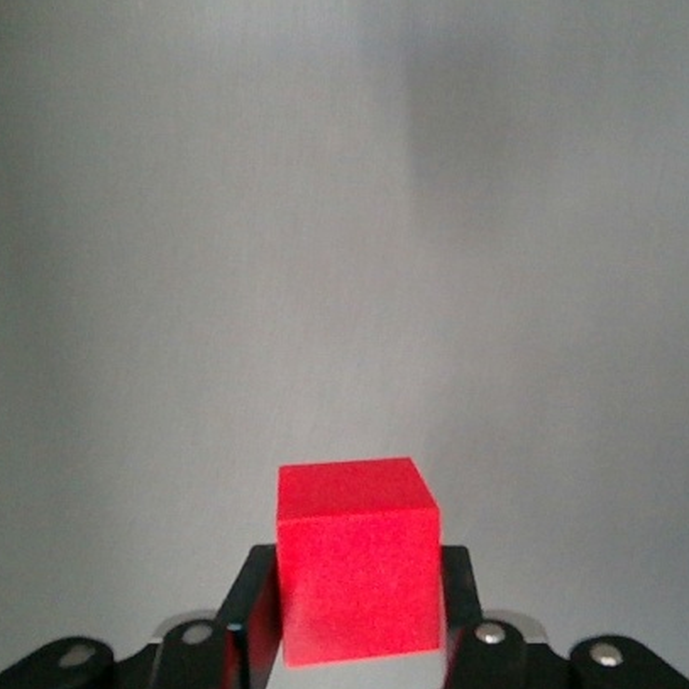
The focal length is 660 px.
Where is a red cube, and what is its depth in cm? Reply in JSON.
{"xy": [359, 520], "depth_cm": 14.3}
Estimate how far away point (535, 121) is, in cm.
26.3
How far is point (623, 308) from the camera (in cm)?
28.5
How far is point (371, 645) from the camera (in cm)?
14.6
